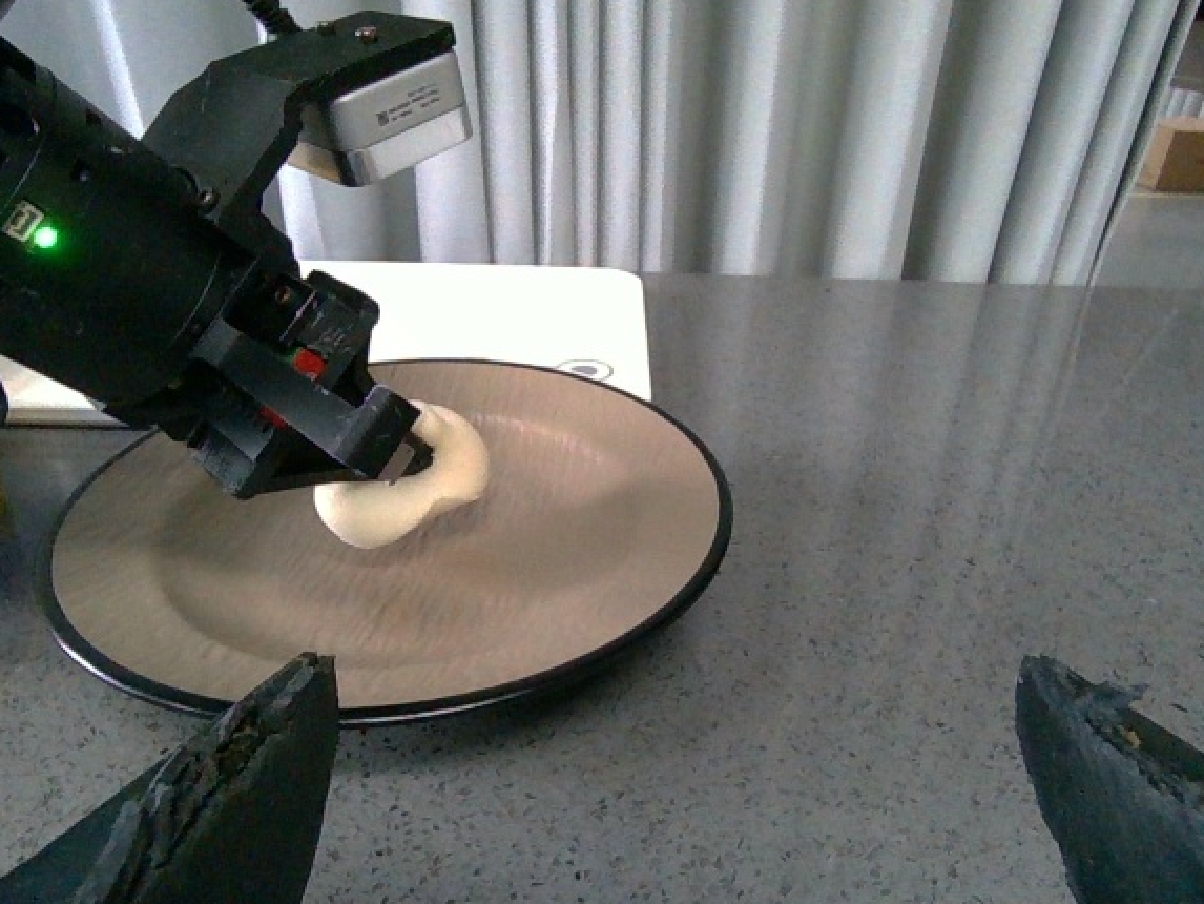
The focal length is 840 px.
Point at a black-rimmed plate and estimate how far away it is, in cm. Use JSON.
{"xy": [591, 545], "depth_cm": 30.0}
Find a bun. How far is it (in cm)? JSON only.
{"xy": [414, 495], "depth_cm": 28.7}
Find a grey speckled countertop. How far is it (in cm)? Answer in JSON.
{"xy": [925, 503], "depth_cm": 38.3}
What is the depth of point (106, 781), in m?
0.24
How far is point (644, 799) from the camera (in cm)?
23.5
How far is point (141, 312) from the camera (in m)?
0.20
